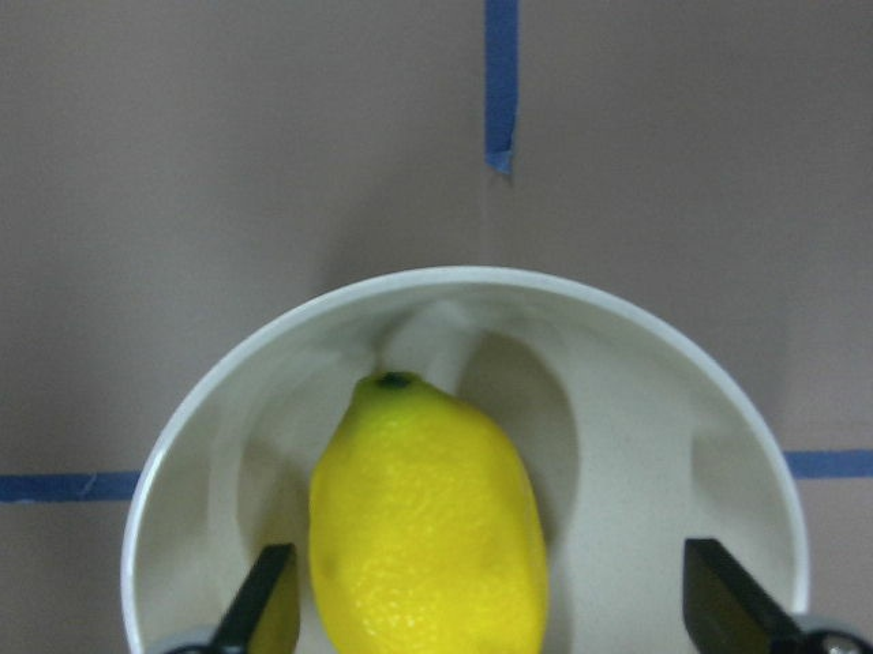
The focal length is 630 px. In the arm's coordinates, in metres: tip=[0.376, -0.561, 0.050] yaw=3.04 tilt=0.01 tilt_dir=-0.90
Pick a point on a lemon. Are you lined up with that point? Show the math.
Lemon: at (428, 551)
Spot straight below the gripper: (485, 555)
Error right in the picture ~ -0.014 m
Error up in the picture ~ 0.007 m
Picture right, in the arm's axes = (cos(yaw), sin(yaw)) = (cos(3.04), sin(3.04)) = (-0.995, 0.101)
Picture up, in the arm's axes = (-sin(yaw), cos(yaw)) = (-0.101, -0.995)
Move = error right * picture right + error up * picture up = -0.014 * (-0.995, 0.101) + 0.007 * (-0.101, -0.995) = (0.013, -0.008) m
New position = tip + move = (0.376, -0.561) + (0.013, -0.008) = (0.389, -0.569) m
Distance to move = sqrt(0.013**2 + (-0.008)**2) = 0.015 m
Lined up (within 0.02 m)? 0.015 < 0.02, so yes
